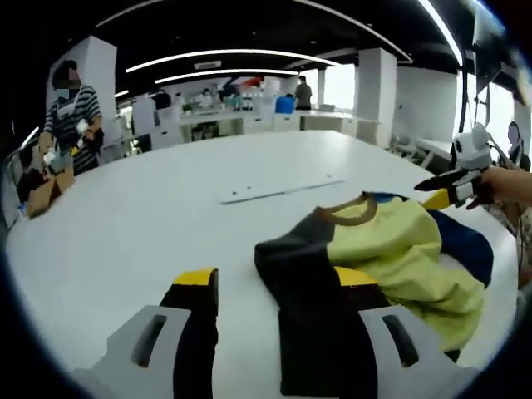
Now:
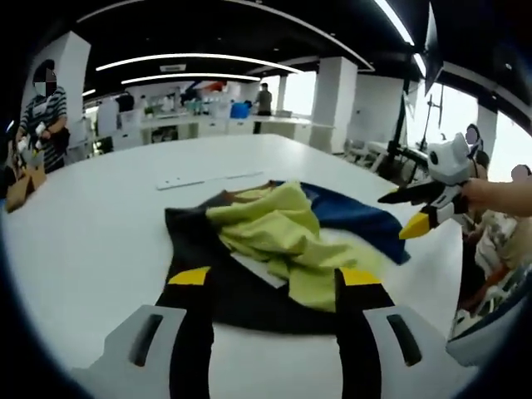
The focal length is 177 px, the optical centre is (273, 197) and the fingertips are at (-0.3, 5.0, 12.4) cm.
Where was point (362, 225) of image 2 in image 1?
[464, 250]
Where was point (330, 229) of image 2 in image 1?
[441, 254]
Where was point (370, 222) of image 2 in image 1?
[469, 245]
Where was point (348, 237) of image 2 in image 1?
[452, 261]
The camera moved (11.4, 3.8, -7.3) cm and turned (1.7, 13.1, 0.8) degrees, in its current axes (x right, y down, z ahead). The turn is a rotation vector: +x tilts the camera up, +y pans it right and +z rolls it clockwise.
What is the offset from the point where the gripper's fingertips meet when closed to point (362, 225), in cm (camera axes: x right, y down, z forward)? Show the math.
In image 1: (464, 250)
Lens distortion: too large to triangulate
Depth ≈ 28.8 cm
Right of the camera ≈ 16.1 cm
Down from the camera ≈ 5.2 cm
Offset = (right, down, depth) - fingertips = (16.1, 5.2, 28.8) - (-0.3, 5.0, 12.4) = (16.4, 0.2, 16.4) cm
Between the fingers? no
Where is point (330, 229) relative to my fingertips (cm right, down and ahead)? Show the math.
In image 1: (441, 254)
Lens distortion: too large to triangulate
Depth ≈ 30.3 cm
Right of the camera ≈ 10.2 cm
Down from the camera ≈ 5.7 cm
Offset = (right, down, depth) - fingertips = (10.2, 5.7, 30.3) - (-0.3, 5.0, 12.4) = (10.5, 0.7, 17.9) cm
Between the fingers? no
